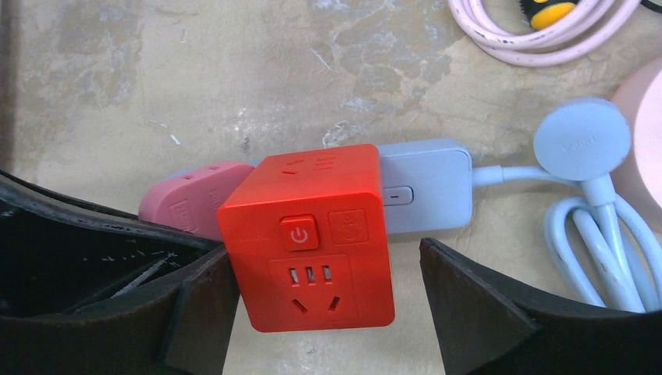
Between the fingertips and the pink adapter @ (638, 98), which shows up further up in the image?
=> The pink adapter @ (638, 98) is further up in the image.
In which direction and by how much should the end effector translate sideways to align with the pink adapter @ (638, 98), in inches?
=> Close to 5.7 in to the right.
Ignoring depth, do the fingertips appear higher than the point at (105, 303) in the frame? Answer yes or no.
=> Yes.
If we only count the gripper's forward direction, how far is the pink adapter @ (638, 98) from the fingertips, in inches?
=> 2.3 in or so.
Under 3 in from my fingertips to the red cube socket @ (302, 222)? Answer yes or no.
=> Yes
